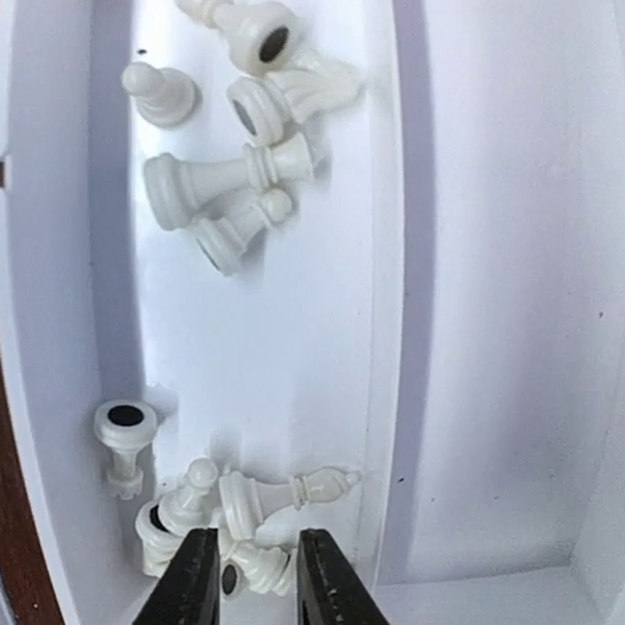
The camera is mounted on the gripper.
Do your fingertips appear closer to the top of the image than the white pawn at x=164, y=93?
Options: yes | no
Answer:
no
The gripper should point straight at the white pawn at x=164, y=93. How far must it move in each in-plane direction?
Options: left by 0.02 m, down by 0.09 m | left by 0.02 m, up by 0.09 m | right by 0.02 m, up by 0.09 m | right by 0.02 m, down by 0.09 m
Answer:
left by 0.02 m, up by 0.09 m
